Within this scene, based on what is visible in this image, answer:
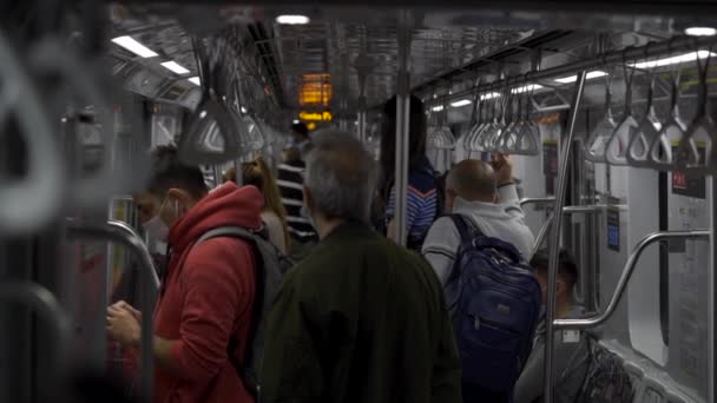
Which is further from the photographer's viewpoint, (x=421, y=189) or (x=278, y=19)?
(x=421, y=189)

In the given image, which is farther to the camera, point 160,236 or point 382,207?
point 382,207

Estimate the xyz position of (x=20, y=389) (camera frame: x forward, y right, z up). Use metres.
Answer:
(1.74, -0.64, -0.36)

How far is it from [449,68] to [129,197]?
2315 millimetres

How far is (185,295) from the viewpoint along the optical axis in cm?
295

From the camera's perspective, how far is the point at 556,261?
12.8 ft

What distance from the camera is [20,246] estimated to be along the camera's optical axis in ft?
5.41

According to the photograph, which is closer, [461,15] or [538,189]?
[461,15]

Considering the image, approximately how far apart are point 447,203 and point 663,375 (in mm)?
2560

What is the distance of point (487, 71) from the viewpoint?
5660 mm

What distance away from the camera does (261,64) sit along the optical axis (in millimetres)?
6293

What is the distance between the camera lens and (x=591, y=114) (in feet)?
24.4

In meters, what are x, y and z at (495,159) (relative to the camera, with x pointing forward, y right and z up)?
(6.87, 1.03, 0.31)

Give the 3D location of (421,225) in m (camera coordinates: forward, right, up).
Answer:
(4.90, 0.34, -0.13)

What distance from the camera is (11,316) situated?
5.20ft

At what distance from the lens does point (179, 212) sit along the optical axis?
137 inches

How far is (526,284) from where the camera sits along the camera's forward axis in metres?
3.91

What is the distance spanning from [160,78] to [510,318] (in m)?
2.79

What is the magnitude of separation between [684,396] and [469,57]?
2.63 metres

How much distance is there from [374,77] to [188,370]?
5.17 metres

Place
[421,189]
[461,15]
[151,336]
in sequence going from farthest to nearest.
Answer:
[421,189]
[151,336]
[461,15]

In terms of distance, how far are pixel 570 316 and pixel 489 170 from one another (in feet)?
11.0

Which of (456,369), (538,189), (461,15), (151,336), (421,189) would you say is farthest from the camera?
(538,189)
